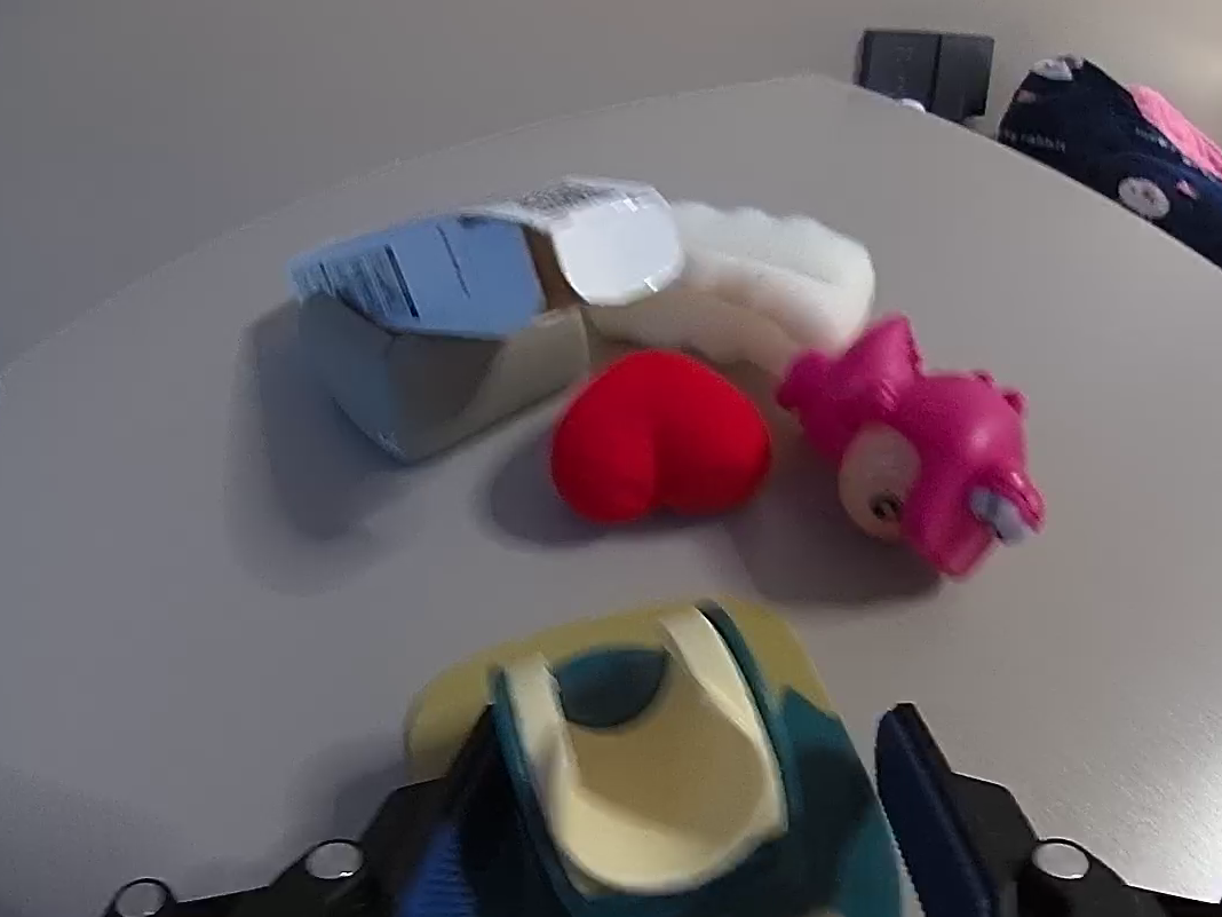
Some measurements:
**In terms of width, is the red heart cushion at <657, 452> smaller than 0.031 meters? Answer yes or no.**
no

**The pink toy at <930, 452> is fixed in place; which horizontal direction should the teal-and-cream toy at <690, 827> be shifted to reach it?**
right

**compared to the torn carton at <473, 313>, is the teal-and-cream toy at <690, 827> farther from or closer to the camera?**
closer

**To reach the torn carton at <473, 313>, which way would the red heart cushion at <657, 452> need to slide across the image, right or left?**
left

